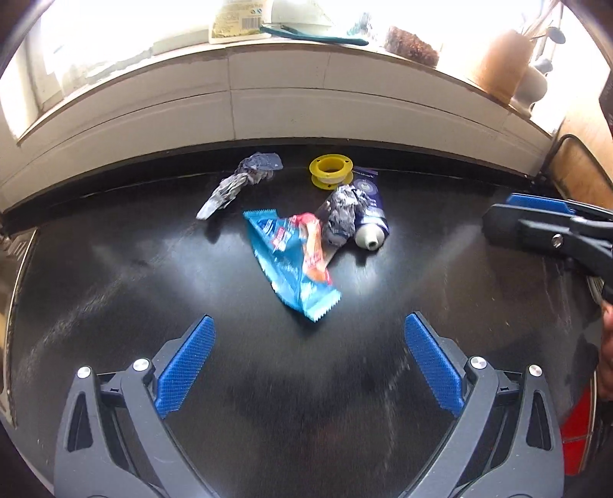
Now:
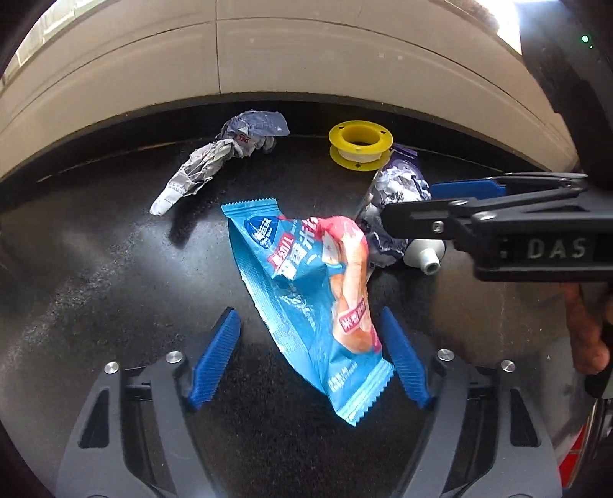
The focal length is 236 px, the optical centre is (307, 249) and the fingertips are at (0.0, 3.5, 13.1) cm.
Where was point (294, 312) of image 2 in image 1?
[285, 272]
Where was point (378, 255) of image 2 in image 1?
[333, 236]
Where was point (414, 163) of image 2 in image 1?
[372, 180]
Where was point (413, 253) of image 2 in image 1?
[361, 237]
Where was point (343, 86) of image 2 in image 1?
[319, 130]
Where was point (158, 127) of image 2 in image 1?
[192, 162]
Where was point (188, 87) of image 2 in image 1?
[212, 134]
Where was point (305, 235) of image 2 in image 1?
[290, 226]
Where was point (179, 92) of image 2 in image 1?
[206, 138]
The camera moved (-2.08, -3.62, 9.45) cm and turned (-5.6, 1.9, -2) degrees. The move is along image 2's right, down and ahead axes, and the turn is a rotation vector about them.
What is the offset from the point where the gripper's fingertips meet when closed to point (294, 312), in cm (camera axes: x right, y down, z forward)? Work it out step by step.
Same point in image 1: (285, 272)
Lens distortion: small
Without the rotation = (285, 272) rotated by (5.6, -1.9, 2) degrees = (277, 248)
Parallax in y = 248 - 312 = -64 px
Pixels from centre = 248 - 249 = -1 px
Depth = (focal length * move down - pixels from centre * move ahead) / parallax = (236 * (-3.62) - (-1) * 9.45) / (-64) = (-854.32 - (-9.45)) / (-64) = -844.87 / (-64) = 13.2 cm
Right of the camera = (x - centre x) * depth / focal length = (294 - 307) * 13.2 / 236 = -0.7 cm
Down from the camera = (y - centre y) * depth / focal length = (312 - 249) * 13.2 / 236 = 3.5 cm
Offset = (right, down, depth) - fingertips = (-0.7, 3.5, 13.2) - (0.0, 3.5, 13.1) = (-0.7, 0.0, 0.1) cm
If I closed now, would that point be between the fingertips? yes
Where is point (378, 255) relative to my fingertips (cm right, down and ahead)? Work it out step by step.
Same point in image 1: (333, 236)
Lens distortion: small
Without the rotation = (333, 236) rotated by (5.6, -1.9, 2) degrees = (326, 214)
Parallax in x = 326 - 378 = -52 px
Pixels from centre = 326 - 307 = 19 px
Depth = (focal length * move right - pixels from centre * move ahead) / parallax = (236 * (-2.08) - 19 * 9.45) / (-52) = (-490.88 - 179.55) / (-52) = -670.43 / (-52) = 12.9 cm
Right of the camera = (x - centre x) * depth / focal length = (378 - 307) * 12.9 / 236 = 3.9 cm
Down from the camera = (y - centre y) * depth / focal length = (255 - 249) * 12.9 / 236 = 0.3 cm
Offset = (right, down, depth) - fingertips = (3.9, 0.3, 12.9) - (0.0, 3.5, 13.1) = (3.9, -3.2, -0.2) cm
If I closed now, would that point be between the fingertips? no
